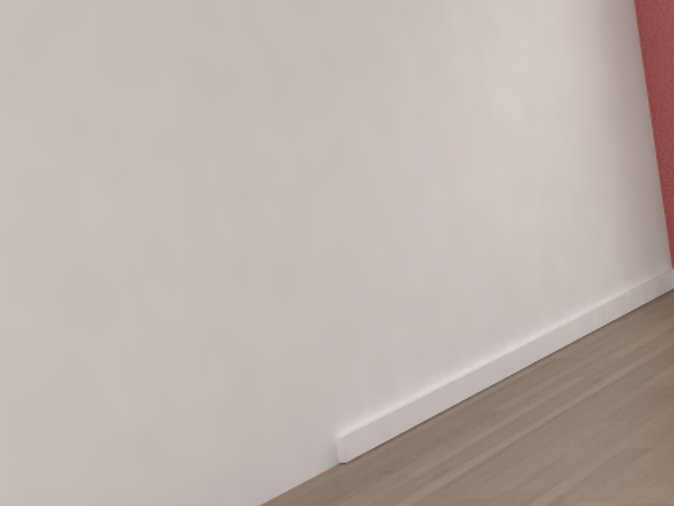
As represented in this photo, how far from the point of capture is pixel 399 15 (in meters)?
3.63

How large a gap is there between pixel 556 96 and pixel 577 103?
0.13 m

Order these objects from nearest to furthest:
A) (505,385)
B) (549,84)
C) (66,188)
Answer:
(66,188) → (505,385) → (549,84)

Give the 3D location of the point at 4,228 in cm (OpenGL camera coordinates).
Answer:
(-59, 5, -265)

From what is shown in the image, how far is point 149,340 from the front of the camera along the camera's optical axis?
2.91m

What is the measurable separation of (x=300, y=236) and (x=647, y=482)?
0.99 m

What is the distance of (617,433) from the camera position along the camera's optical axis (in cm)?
317

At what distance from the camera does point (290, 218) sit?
326cm

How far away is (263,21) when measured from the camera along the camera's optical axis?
10.6 feet

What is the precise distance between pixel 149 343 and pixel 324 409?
564mm

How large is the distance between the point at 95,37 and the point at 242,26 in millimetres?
430

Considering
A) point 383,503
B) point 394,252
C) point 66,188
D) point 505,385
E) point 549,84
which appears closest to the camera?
point 66,188

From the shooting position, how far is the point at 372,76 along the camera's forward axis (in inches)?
139

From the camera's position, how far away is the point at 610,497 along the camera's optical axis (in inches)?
108

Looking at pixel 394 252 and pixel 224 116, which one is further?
pixel 394 252

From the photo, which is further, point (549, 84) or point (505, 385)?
point (549, 84)

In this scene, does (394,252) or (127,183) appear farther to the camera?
(394,252)

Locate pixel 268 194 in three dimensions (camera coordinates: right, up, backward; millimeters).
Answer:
(-151, 132, -3209)

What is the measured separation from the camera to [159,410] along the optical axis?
2.93 metres

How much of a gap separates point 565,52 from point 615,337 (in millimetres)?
889

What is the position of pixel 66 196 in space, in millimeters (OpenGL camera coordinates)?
(-507, 110, -2764)

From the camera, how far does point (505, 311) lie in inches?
156

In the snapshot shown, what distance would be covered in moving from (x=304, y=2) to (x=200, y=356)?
34.9 inches
